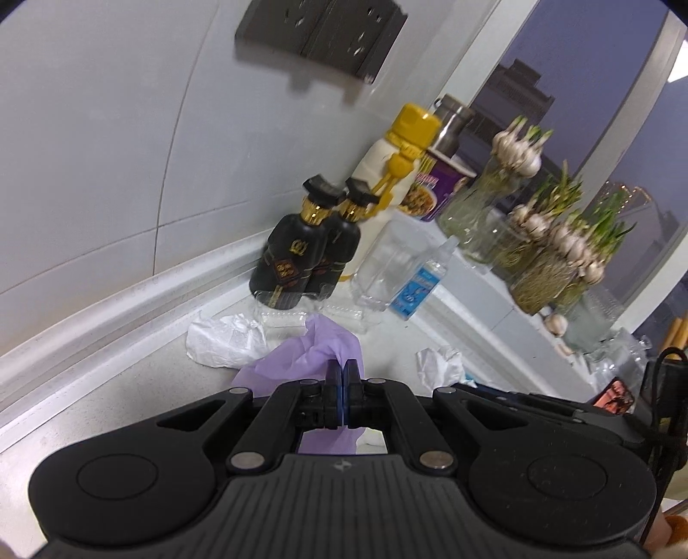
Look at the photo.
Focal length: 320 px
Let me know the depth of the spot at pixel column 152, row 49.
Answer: That's 99 millimetres.
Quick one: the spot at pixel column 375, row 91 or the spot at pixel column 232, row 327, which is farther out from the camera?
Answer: The spot at pixel column 375, row 91 is the more distant one.
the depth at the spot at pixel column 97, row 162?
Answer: About 119 millimetres.
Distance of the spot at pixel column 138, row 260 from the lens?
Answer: Depth: 194 millimetres.
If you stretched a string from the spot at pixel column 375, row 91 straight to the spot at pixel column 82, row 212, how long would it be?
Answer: ~296 millimetres
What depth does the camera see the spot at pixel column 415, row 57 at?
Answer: Its depth is about 291 millimetres.
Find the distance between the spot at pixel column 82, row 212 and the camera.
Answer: 129 millimetres or so.
